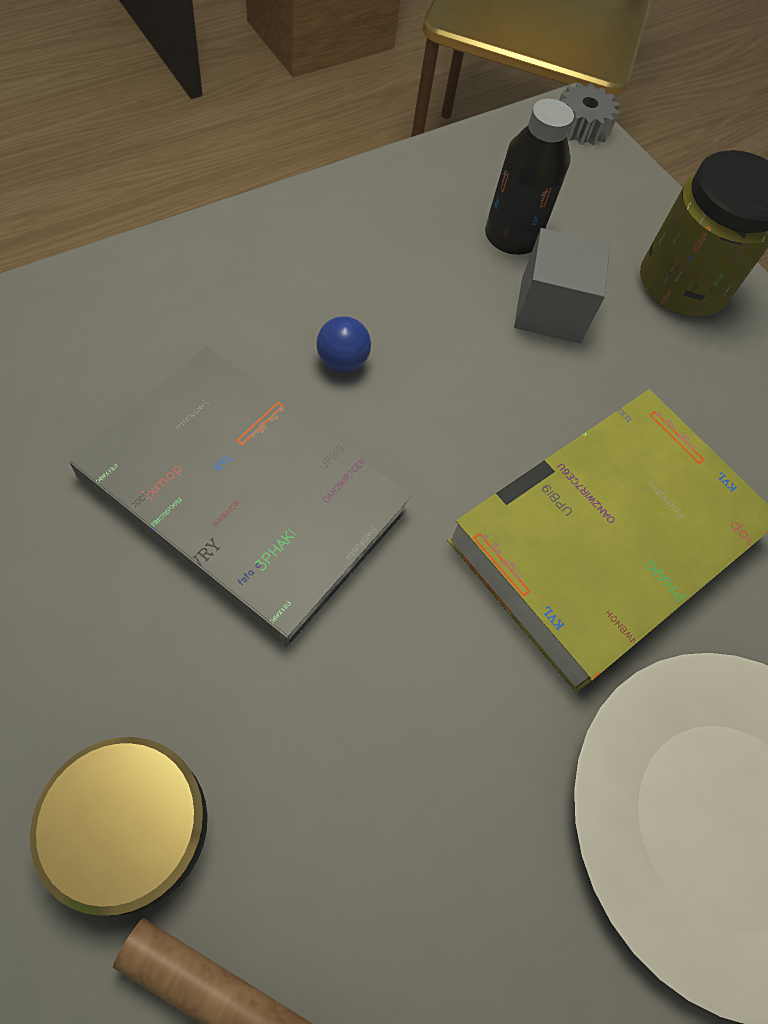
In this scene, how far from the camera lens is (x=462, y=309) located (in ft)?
2.017

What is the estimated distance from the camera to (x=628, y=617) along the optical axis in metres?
0.477

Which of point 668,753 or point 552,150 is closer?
point 668,753

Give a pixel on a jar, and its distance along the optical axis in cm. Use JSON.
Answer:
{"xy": [710, 235], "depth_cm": 56.4}

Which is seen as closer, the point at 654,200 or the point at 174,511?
the point at 174,511

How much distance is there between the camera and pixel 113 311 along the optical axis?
0.577 metres

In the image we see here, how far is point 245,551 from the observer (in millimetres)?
480

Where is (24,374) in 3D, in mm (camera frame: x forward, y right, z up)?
(544, -253, 97)

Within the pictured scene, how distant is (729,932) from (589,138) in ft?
2.133

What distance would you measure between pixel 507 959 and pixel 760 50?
9.545ft

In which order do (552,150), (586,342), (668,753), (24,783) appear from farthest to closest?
(586,342), (552,150), (668,753), (24,783)

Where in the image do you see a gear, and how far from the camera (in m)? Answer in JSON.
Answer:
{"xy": [590, 113], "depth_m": 0.705}

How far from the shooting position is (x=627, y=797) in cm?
45.2

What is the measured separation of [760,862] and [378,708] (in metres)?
0.237

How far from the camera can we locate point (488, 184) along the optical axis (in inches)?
26.89

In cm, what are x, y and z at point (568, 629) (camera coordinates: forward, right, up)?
(46.9, 11.2, -7.1)

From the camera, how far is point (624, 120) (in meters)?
2.237

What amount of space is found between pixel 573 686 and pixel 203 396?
310 millimetres

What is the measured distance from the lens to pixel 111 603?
0.477 metres
